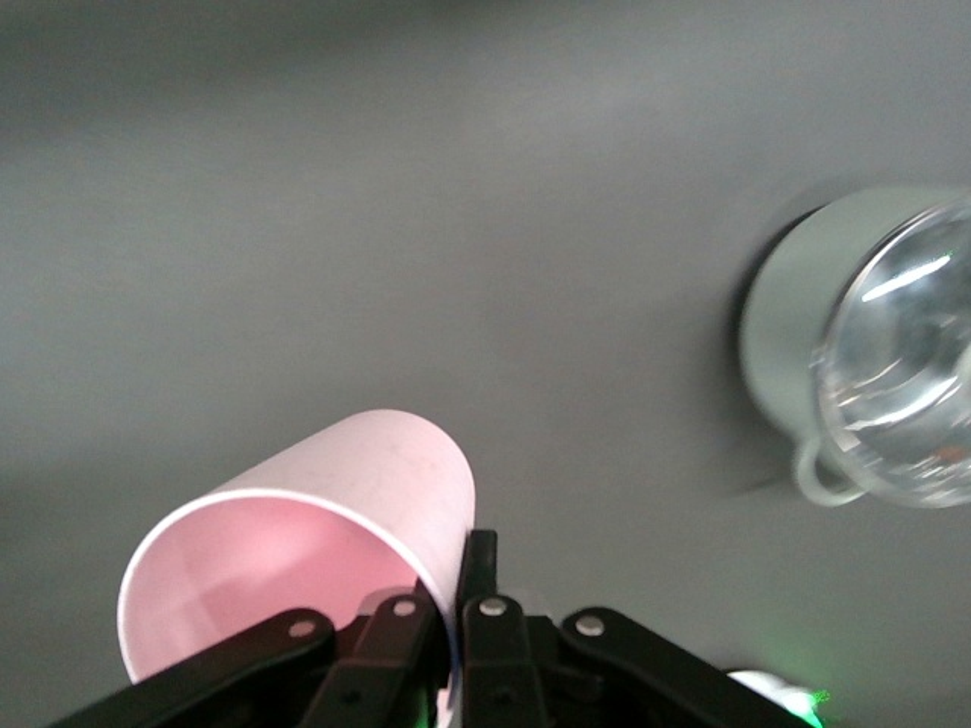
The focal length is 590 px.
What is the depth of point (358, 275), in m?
0.514
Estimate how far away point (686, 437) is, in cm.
58.7
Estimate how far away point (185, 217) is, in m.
0.488
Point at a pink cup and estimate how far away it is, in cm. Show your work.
Location: (358, 511)
Opposite edges: (152, 529), (457, 573)
Apparent span = √((457 − 152)² + (573 − 529)²) = 308 px
True span ≈ 6.7 cm
Depth = focal length × true span / apparent span = 590 × 6.7 / 308 = 12.8 cm
